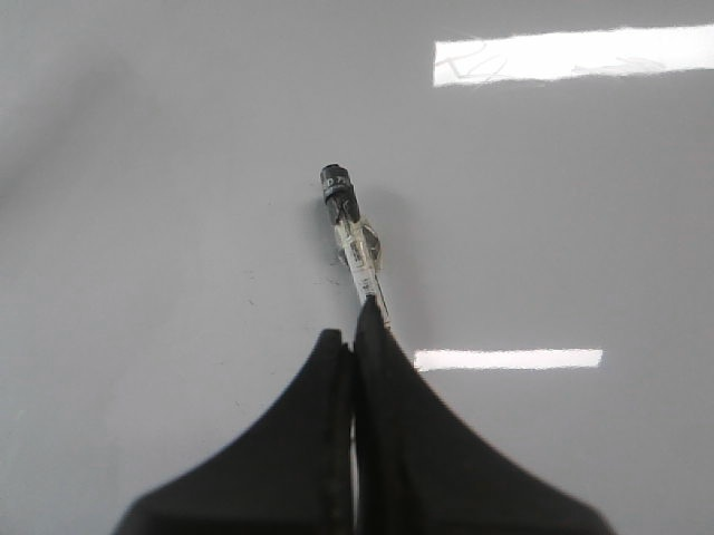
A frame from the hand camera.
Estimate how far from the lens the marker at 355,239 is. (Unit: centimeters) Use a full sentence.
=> Seen from the camera, the marker at 355,239 lies at a depth of 35.4 cm.
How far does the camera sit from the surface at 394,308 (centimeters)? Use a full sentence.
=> The z-distance from the camera to the surface at 394,308 is 36.4 cm.
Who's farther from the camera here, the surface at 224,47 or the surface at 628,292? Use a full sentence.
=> Between the surface at 628,292 and the surface at 224,47, the one that lies farther from the camera is the surface at 224,47.
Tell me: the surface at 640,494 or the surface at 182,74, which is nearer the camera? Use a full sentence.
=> Looking at the surface at 640,494 and the surface at 182,74, what sits nearer the lens is the surface at 640,494.
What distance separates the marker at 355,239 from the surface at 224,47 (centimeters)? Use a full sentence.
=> The distance separating the marker at 355,239 and the surface at 224,47 is roughly 19.4 cm.
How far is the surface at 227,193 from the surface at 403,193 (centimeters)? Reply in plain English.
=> Straight-line distance, the surface at 227,193 to the surface at 403,193: 12.6 cm.
